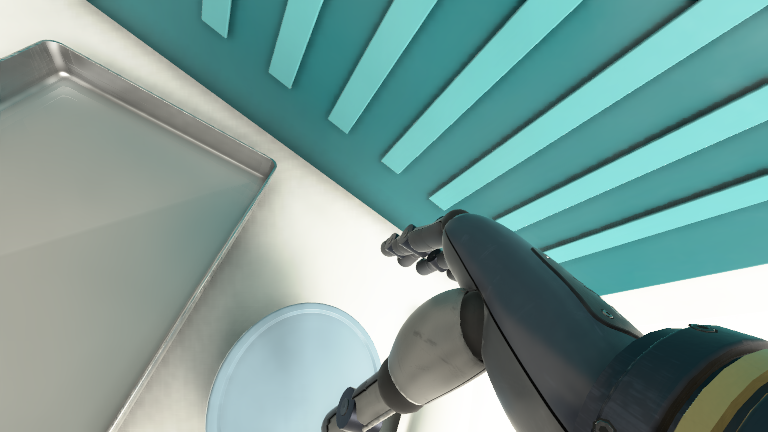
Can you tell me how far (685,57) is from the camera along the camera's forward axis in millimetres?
195

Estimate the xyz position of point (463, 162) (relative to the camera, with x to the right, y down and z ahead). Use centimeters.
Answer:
(8.8, -6.0, 31.3)

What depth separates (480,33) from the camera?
0.224 m

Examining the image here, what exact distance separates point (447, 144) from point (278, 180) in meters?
0.214

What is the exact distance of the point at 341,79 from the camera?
291mm

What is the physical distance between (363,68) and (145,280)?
10.79 inches

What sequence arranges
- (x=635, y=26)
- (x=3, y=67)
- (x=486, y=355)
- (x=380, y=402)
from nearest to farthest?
(x=486, y=355)
(x=380, y=402)
(x=635, y=26)
(x=3, y=67)

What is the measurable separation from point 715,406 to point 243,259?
32.4 cm

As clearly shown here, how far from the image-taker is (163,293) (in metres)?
0.249

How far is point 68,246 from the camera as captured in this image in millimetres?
229

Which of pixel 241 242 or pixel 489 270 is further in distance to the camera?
pixel 241 242

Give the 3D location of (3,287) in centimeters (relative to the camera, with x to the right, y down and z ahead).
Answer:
(-27.3, 5.1, 20.2)

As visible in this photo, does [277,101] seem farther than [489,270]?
Yes

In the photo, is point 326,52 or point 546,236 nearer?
point 326,52

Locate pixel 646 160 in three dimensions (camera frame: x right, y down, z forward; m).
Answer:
(0.228, -0.048, 0.244)

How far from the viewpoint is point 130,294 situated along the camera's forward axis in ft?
0.777

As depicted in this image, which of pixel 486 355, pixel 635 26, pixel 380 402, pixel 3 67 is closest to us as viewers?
pixel 486 355

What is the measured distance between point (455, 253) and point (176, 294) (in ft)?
0.861

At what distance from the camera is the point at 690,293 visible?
0.347m

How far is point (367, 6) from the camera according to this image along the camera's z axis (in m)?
0.237

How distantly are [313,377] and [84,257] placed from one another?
21.7cm

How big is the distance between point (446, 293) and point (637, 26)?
236 mm

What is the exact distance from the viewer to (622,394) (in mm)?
51
